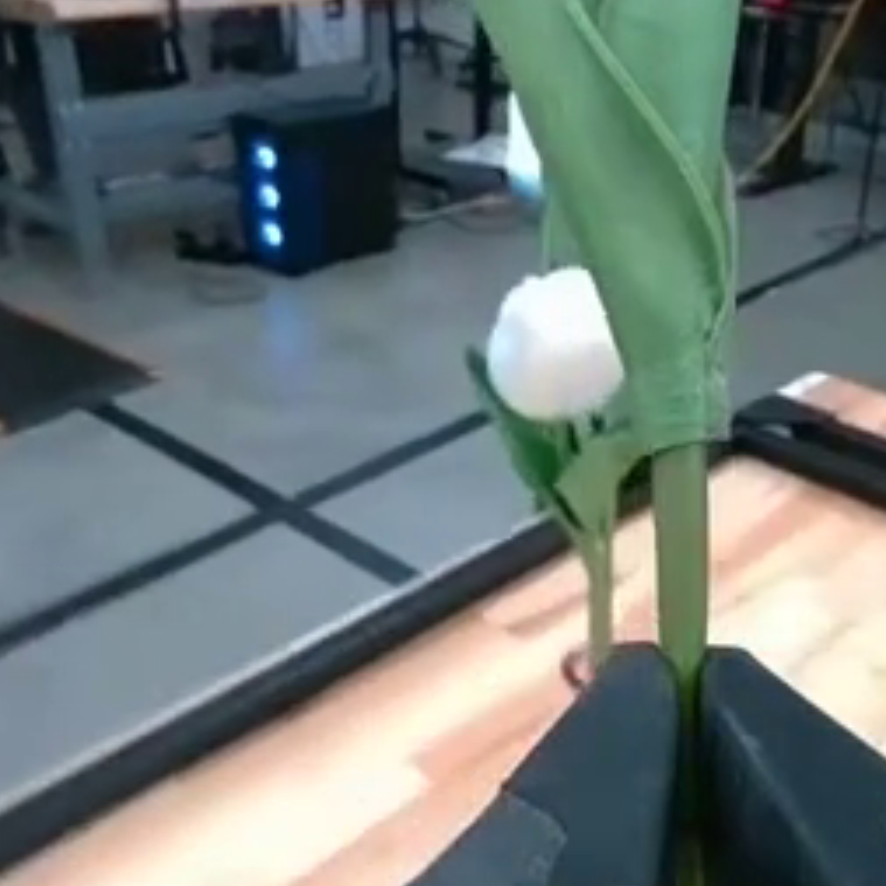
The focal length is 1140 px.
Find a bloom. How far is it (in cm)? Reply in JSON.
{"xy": [555, 362], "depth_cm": 28.1}
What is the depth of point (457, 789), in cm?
56.2
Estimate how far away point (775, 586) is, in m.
0.732
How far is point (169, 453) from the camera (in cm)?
263.5
